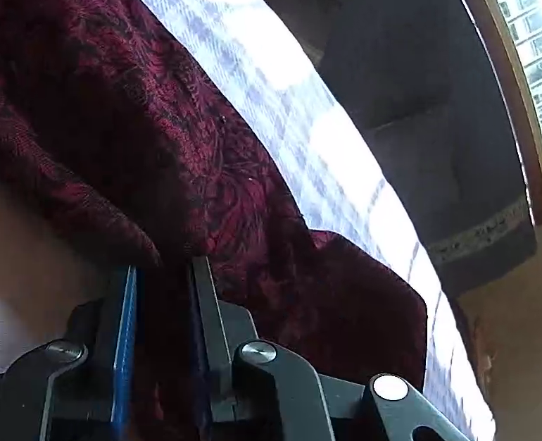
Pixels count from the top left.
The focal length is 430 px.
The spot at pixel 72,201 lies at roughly 101 mm from the camera.
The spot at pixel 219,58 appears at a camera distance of 224 mm.
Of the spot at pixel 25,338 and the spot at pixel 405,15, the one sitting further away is the spot at pixel 405,15.
